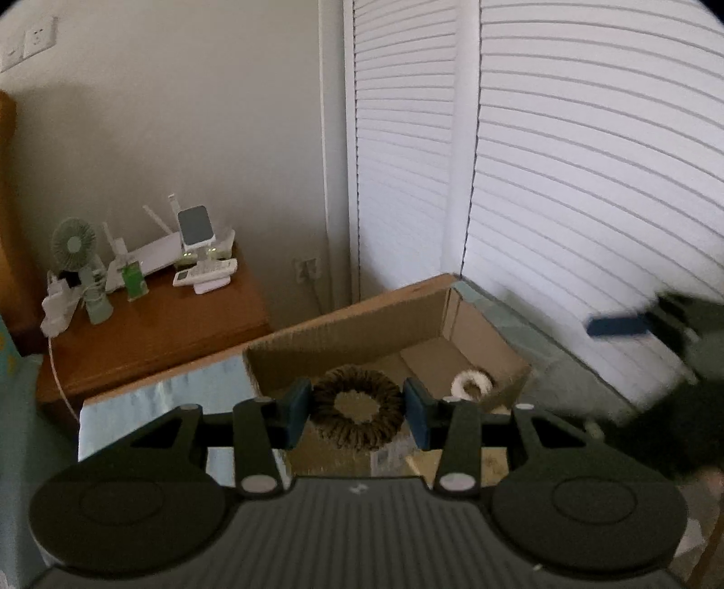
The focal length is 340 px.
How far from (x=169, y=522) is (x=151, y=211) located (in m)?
0.811

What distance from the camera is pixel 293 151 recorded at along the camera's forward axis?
2.608 ft

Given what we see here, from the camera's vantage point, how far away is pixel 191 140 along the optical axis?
0.656m

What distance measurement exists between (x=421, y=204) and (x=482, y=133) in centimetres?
24.0

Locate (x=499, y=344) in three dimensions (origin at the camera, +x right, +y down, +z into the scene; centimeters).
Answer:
(13.5, 3.8, 30.4)

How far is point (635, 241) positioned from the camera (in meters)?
0.257

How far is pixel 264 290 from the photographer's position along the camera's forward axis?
0.964 m

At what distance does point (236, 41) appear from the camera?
22.67 inches

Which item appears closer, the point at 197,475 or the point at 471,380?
the point at 197,475

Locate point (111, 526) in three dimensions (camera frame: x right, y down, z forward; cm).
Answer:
(-4.4, 3.9, 3.8)

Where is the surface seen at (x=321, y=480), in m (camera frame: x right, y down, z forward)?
(-0.007, 0.035, 0.061)

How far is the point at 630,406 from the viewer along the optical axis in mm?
287

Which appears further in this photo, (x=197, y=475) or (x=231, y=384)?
(x=231, y=384)

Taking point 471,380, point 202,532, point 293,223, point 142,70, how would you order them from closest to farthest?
point 202,532
point 471,380
point 142,70
point 293,223

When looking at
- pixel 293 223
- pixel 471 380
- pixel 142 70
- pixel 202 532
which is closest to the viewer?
pixel 202 532

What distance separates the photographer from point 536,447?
68 mm

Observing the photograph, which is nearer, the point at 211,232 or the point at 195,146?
the point at 211,232

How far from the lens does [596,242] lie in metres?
0.305

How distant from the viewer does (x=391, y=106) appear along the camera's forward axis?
1.991 ft

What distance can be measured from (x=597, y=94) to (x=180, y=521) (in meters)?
0.424

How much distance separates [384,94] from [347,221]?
406mm

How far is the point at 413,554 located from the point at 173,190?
0.854 m

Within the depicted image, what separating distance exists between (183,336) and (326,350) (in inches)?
11.82
